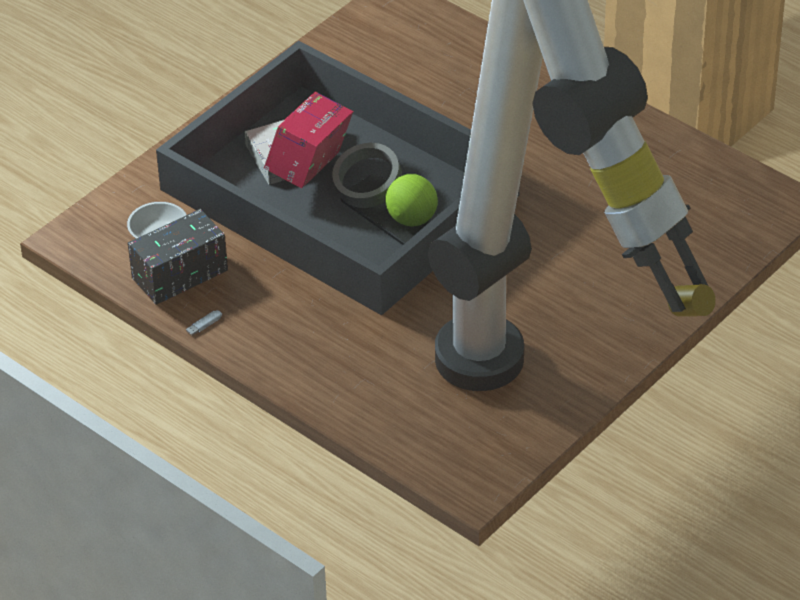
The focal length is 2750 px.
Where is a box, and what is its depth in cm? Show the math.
Location: (178, 256)
Edge pixels: (132, 278), (224, 234)
Size in pixels = √((224 - 132)² + (278 - 234)²) = 102 px
Actual size ≈ 14.0 cm
Distance from the camera = focal length · actual size / size in pixels = 2750 · 14.0 / 102 = 377.5 cm
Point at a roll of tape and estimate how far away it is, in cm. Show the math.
Location: (354, 158)
Edge pixels: (336, 186), (398, 163)
Size in pixels = √((398 - 336)² + (186 - 163)²) = 66 px
Actual size ≈ 9.1 cm
Distance from the camera = focal length · actual size / size in pixels = 2750 · 9.1 / 66 = 379.2 cm
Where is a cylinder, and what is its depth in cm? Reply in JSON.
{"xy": [695, 300], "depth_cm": 315.2}
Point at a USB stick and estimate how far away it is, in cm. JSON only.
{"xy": [204, 322], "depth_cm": 363.8}
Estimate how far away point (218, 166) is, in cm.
386.4
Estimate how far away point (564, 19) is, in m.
3.032
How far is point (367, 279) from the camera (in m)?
3.624
